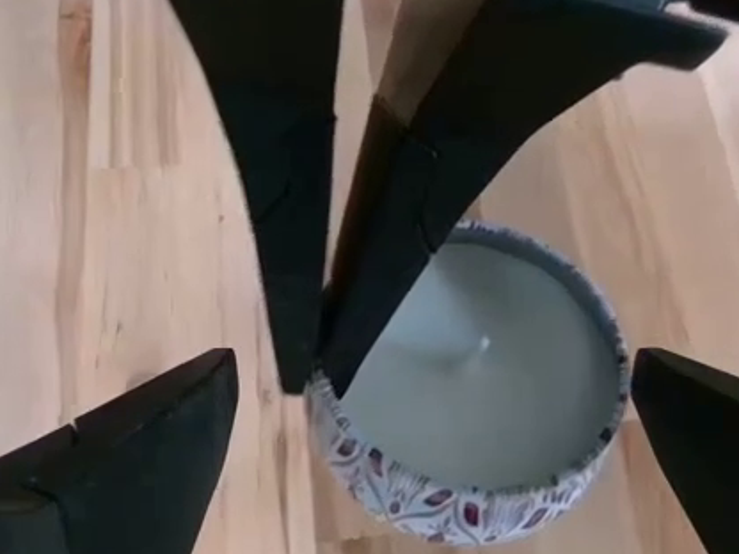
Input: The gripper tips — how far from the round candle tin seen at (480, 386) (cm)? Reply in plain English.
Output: It measures 0.8 centimeters.
